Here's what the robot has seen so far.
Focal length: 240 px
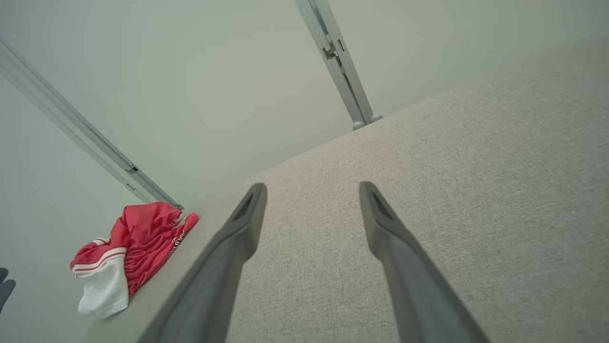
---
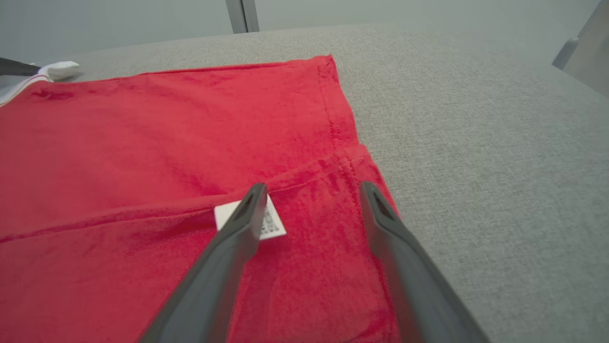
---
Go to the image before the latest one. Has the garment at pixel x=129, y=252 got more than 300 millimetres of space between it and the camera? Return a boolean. True
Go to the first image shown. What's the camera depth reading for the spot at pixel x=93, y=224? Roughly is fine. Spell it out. Eight hundred fifteen millimetres
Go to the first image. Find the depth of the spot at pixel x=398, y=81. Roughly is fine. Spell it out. Seven hundred twenty-five millimetres
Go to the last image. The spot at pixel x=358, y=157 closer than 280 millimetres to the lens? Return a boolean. True
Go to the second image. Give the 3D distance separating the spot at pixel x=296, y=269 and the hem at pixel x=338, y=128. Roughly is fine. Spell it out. One hundred three millimetres
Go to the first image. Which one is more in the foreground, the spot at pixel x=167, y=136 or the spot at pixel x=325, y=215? The spot at pixel x=325, y=215
